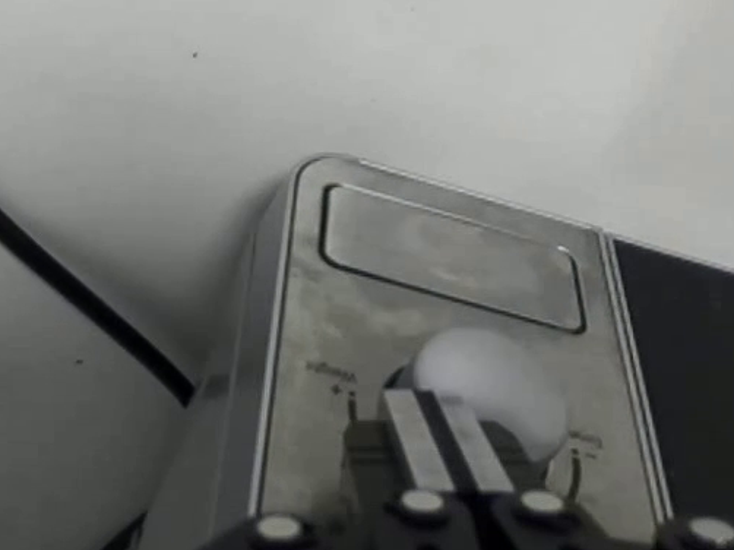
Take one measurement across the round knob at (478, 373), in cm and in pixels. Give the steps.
True size ≈ 2.9 cm
Endpoints: (427, 342), (567, 427)
Apparent size = √((567 − 427)² + (427 − 342)²) = 164 px
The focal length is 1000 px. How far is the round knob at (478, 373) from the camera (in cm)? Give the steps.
Depth = focal length × true size ÷ apparent size = 1000 × 2.9 ÷ 164 = 17.7 cm
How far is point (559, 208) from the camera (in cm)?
25.7
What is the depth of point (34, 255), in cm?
28.4
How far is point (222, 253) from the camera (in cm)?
28.1
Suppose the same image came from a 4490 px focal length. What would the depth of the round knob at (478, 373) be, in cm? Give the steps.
Depth = focal length × true size ÷ apparent size = 4490 × 2.9 ÷ 164 = 79.4 cm
